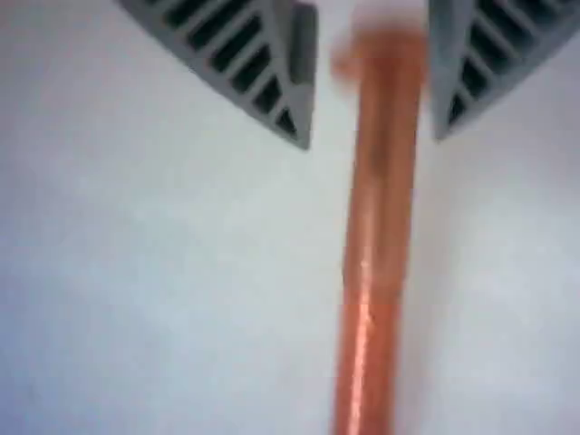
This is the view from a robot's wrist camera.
From where this photo was taken, how far away is the surface at (x=490, y=113) in meters? -> 0.152 m
Which is at less depth: the surface at (x=530, y=219) or the surface at (x=566, y=70)? -> the surface at (x=566, y=70)
Which is the closer of the two, the surface at (x=417, y=305) or the surface at (x=520, y=125)? -> the surface at (x=520, y=125)
Report the depth value at the surface at (x=575, y=158). (Unit: meters) -> 0.165 m
